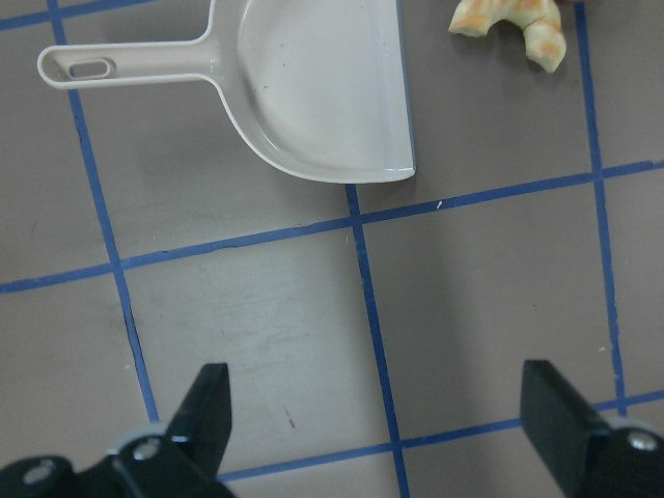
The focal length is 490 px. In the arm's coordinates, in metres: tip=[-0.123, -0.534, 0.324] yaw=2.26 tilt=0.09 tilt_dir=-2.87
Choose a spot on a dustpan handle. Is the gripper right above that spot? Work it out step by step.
Dustpan handle: at (111, 64)
Spot straight below the gripper: (348, 246)
Gap right in the image ≈ -0.185 m
Gap up in the image ≈ 0.155 m
Image right, in the arm's axes = (cos(yaw), sin(yaw)) = (cos(2.26), sin(2.26)) = (-0.636, 0.772)
Image up, in the arm's axes = (-sin(yaw), cos(yaw)) = (-0.772, -0.636)
Move = gap right × image right + gap up × image up = -0.185 × (-0.636, 0.772) + 0.155 × (-0.772, -0.636) = (-0.002, -0.241) m
New position = tip + move = (-0.123, -0.534) + (-0.002, -0.241) = (-0.125, -0.775) m
Distance to move = √((-0.002)² + (-0.241)²) = 0.241 m
Lined up (within 0.02 m)? 0.241 ≥ 0.02, so no
